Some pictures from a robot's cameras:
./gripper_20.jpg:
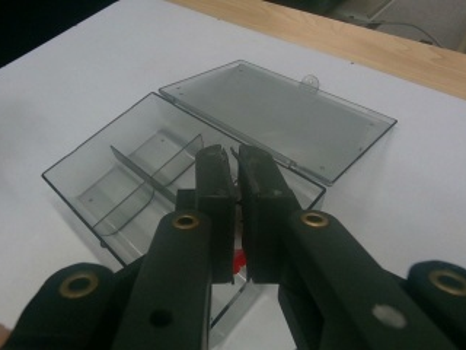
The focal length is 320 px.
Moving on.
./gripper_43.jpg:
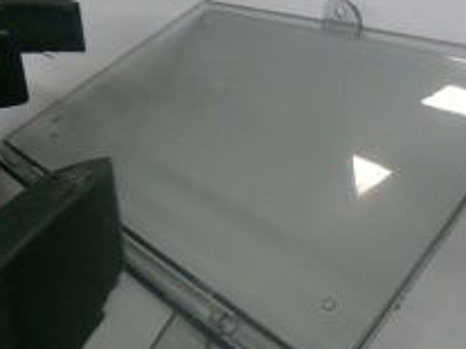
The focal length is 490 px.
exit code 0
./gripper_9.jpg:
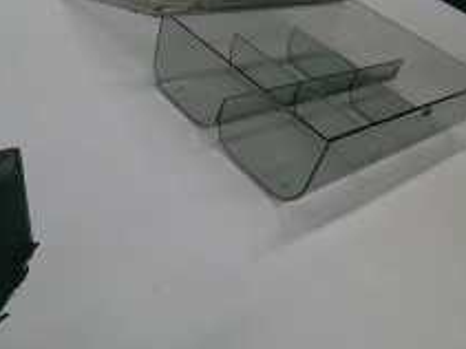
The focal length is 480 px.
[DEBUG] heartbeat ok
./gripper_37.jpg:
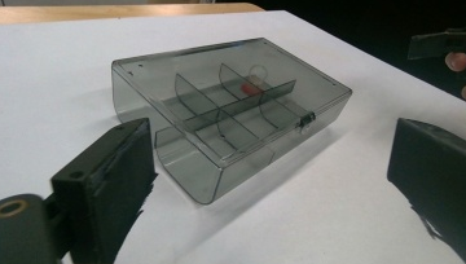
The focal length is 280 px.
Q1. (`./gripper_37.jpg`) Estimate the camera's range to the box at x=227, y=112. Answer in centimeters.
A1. 24.3 centimeters.

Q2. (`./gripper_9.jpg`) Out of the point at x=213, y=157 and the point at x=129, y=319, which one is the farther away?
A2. The point at x=213, y=157.

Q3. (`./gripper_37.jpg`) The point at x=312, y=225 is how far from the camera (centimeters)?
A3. 19.9 centimeters.

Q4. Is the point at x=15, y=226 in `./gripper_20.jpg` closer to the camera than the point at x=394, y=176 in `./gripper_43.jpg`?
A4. No.

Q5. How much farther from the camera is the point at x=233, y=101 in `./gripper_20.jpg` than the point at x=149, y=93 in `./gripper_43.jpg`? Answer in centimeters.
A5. 7.3 centimeters.

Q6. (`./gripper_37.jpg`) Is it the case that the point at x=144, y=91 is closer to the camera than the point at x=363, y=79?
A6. Yes.

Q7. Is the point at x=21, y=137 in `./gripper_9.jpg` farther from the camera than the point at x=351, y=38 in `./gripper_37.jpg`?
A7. No.

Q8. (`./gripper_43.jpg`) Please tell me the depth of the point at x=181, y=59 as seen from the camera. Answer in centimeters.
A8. 26.0 centimeters.

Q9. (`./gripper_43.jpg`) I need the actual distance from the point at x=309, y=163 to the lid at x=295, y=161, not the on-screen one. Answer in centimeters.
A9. 0.6 centimeters.

